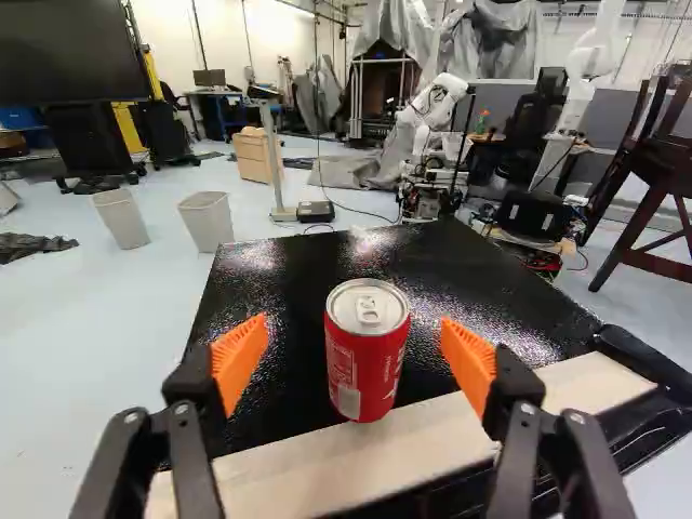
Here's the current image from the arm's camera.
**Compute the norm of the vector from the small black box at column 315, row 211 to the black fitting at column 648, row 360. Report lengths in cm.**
241.9 cm

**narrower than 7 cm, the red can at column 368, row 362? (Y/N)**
Y

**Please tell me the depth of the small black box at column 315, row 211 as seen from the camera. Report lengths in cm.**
247.6 cm

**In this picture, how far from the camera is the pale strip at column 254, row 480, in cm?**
17.6 cm

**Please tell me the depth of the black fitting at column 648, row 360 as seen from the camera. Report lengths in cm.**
24.4 cm

